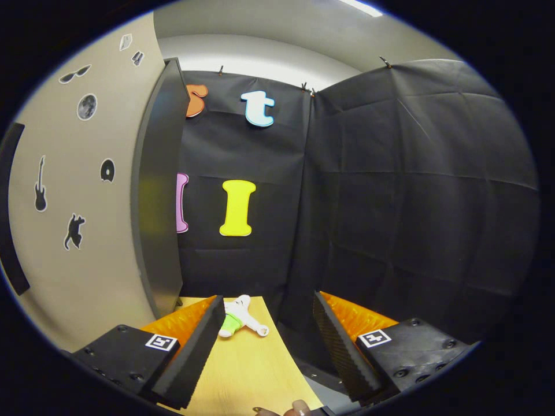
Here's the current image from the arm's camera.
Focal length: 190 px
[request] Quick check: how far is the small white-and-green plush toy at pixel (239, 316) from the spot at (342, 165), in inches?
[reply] 32.6 in
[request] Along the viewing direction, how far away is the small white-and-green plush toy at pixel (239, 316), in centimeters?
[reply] Around 49.4 cm.
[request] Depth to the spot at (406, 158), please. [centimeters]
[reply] I'd estimate 55.3 cm.
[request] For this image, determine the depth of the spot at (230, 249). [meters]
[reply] It's about 0.954 m away.
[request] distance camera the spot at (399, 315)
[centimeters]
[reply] Close to 47.7 cm.
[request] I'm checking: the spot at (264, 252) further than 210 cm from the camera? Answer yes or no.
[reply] no
